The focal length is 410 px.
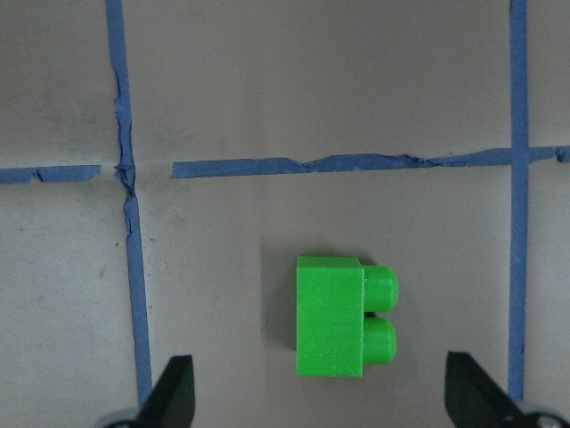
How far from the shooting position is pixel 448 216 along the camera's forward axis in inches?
10.05

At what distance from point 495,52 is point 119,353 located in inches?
11.90

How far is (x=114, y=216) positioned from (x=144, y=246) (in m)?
0.027

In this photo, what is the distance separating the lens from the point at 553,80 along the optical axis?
0.243 m

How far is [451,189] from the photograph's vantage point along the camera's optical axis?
25.3 cm

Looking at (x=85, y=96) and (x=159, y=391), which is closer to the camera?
(x=159, y=391)

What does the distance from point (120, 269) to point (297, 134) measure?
144mm

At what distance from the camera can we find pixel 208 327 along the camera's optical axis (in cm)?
27.1

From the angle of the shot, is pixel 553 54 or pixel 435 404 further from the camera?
pixel 435 404

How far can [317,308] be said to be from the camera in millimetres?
232

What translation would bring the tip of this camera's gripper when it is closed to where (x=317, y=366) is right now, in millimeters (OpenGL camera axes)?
(6, -29, -76)

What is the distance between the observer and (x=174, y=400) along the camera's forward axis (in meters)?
0.121

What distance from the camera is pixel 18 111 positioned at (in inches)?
10.24

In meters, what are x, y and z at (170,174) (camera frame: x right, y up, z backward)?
(-0.073, 0.025, -0.260)

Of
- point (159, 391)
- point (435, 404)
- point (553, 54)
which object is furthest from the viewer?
point (435, 404)

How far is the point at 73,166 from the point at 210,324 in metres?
0.134

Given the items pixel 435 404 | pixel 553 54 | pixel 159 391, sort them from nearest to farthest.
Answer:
pixel 159 391, pixel 553 54, pixel 435 404

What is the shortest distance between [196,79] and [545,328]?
0.878ft

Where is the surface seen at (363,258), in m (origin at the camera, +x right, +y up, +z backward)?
(0.048, -0.028, -0.261)

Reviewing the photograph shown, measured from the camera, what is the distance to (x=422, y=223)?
0.256 m

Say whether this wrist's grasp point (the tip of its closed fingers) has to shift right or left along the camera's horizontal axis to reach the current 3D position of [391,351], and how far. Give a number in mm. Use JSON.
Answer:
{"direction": "right", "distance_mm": 49}

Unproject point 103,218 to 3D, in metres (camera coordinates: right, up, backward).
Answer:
(-0.117, -0.003, -0.266)

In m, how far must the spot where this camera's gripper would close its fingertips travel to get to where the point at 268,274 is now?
0.109

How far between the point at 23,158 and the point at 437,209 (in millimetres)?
263

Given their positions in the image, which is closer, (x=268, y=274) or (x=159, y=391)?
(x=159, y=391)

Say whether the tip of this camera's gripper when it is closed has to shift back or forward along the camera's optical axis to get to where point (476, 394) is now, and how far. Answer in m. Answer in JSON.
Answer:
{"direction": "back", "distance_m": 0.040}

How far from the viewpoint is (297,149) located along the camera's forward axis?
0.255 metres
